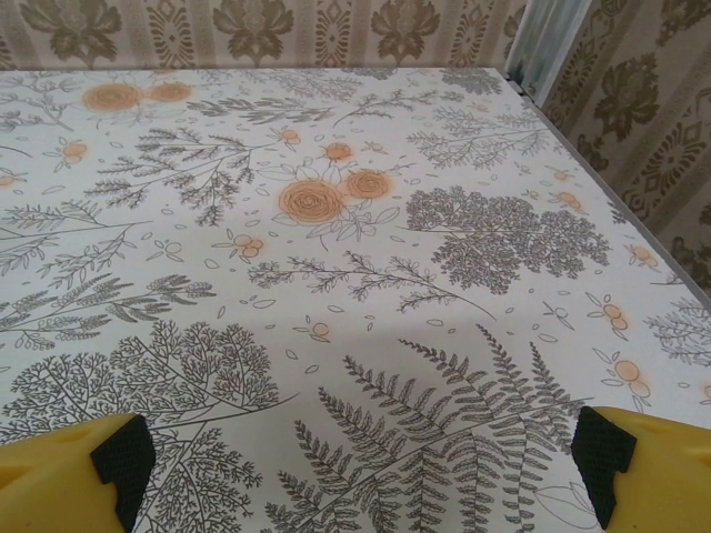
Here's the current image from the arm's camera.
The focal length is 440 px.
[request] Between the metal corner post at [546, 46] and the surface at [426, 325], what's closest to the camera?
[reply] The surface at [426, 325].
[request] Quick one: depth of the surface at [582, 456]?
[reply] About 9.2 cm.
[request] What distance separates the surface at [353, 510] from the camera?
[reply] Somewhere near 16.4 cm.
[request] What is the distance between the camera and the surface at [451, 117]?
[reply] Depth: 35.5 cm.
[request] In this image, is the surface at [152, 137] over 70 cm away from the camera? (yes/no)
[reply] no
